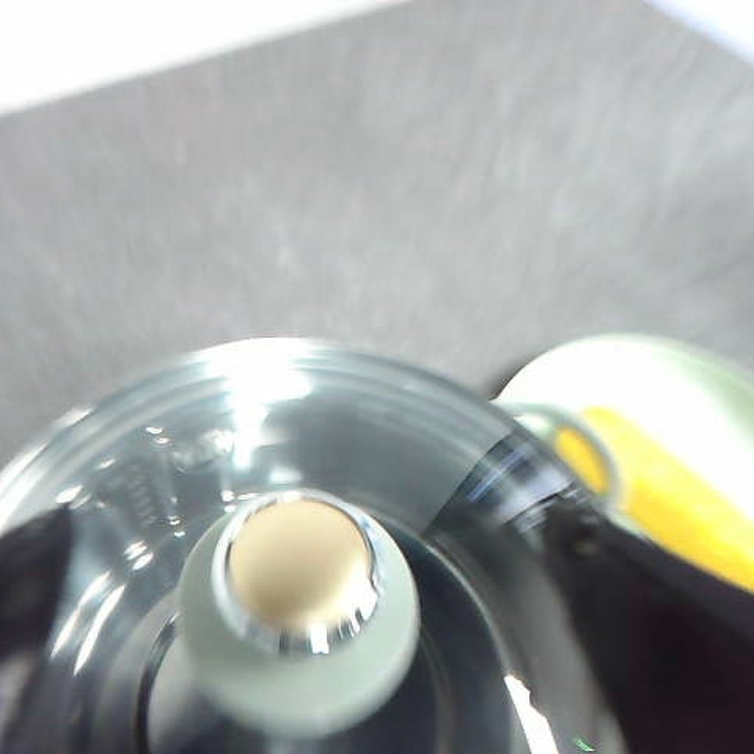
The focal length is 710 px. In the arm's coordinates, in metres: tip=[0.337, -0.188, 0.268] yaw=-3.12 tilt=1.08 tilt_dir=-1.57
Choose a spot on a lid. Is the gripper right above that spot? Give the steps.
Lid: pixel (308, 574)
Going straight down, the gripper lands at: (306, 657)
Offset right in the picture ~ 0.000 m
Offset up in the picture ~ 0.019 m
Picture right, in the arm's axes = (cos(yaw), sin(yaw)) = (cos(-3.12), sin(-3.12)) = (-1.000, -0.022)
Picture up, in the arm's axes = (-sin(yaw), cos(yaw)) = (0.022, -1.000)
Move = offset right * picture right + offset up * picture up = 0.000 * (-1.000, -0.022) + 0.019 * (0.022, -1.000) = (0.000, -0.019) m
Goal = tip + move = (0.337, -0.188) + (0.000, -0.019) = (0.337, -0.207) m
Length of the move = sqrt(0.000**2 + (-0.019)**2) = 0.019 m
Lined up (within 0.02 m)? 0.019 < 0.02, so yes
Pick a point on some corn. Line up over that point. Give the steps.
Corn: pixel (671, 503)
Going straight down, the gripper lands at: (306, 657)
Offset right in the picture ~ 0.200 m
Offset up in the picture ~ 0.136 m
Picture right, in the arm's axes = (cos(yaw), sin(yaw)) = (cos(-3.12), sin(-3.12)) = (-1.000, -0.022)
Picture up, in the arm's axes = (-sin(yaw), cos(yaw)) = (0.022, -1.000)
Move = offset right * picture right + offset up * picture up = 0.200 * (-1.000, -0.022) + 0.136 * (0.022, -1.000) = (-0.197, -0.140) m
Goal = tip + move = (0.337, -0.188) + (-0.197, -0.140) = (0.140, -0.328) m
Length of the move = sqrt((-0.197)**2 + (-0.140)**2) = 0.242 m
Lined up before moving (within 0.02 m)? 0.242 >= 0.02, so no
